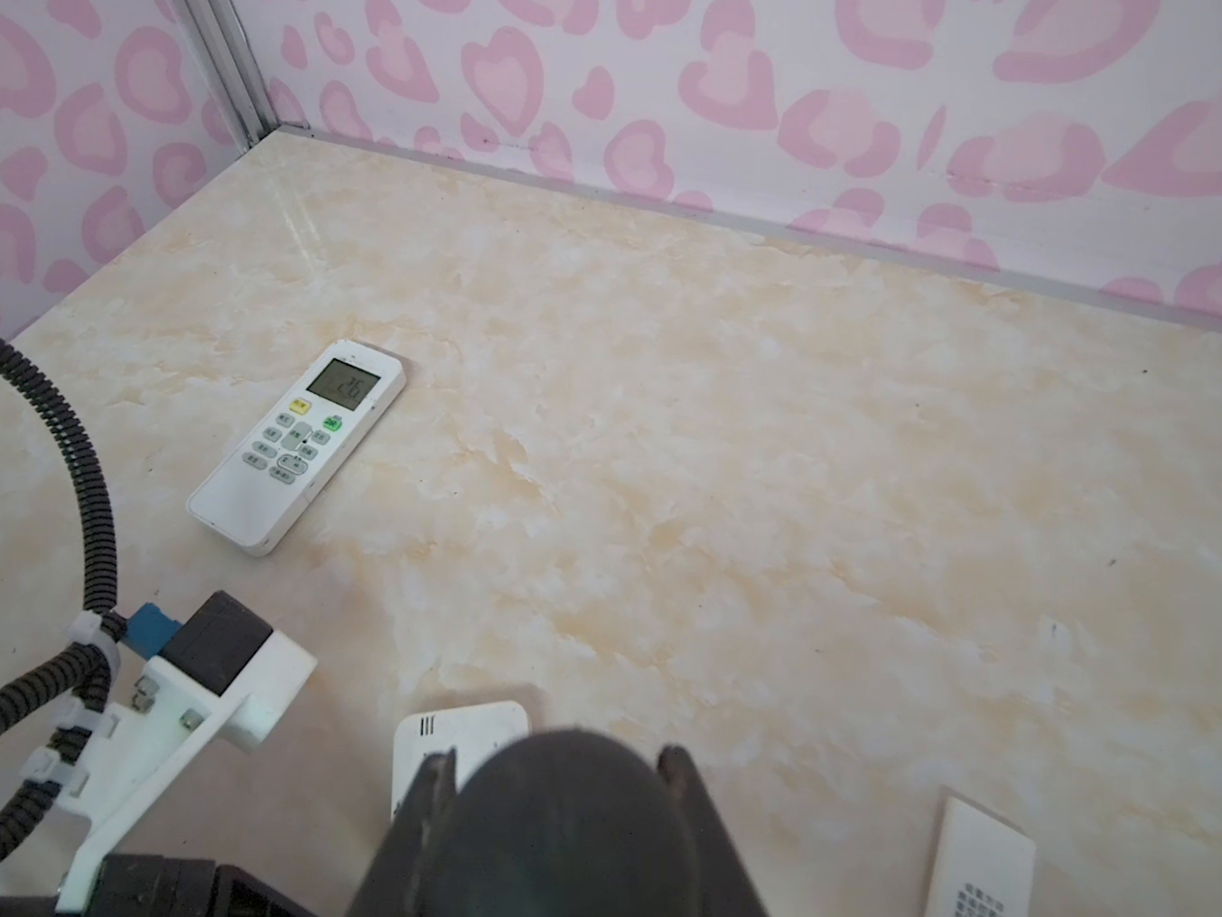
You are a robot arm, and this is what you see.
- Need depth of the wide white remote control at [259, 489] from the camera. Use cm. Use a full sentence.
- The camera is separated from the wide white remote control at [259, 489] by 32.3cm.
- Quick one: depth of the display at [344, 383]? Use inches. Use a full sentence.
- The estimated depth of the display at [344, 383] from the camera is 14.2in.
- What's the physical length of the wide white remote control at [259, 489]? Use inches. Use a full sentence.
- End to end, the wide white remote control at [259, 489] spans about 5.1in.
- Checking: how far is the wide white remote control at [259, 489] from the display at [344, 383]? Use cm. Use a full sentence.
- The estimated distance from the display at [344, 383] to the wide white remote control at [259, 489] is 7.5cm.
